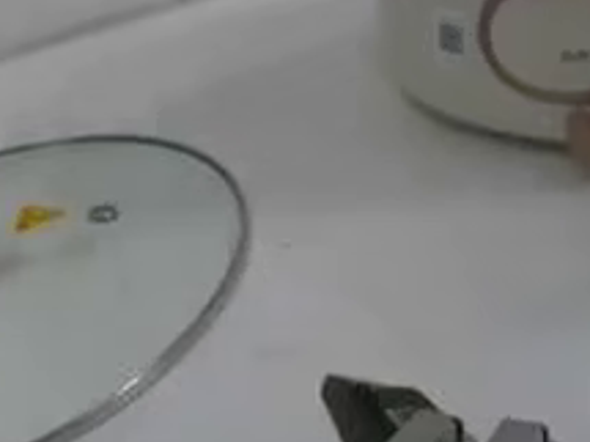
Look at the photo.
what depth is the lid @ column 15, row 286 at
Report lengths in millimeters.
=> Approximately 392 millimetres.
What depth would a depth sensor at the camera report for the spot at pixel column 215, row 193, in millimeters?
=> Close to 435 millimetres.
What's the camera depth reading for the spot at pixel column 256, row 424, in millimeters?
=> I'd estimate 298 millimetres.
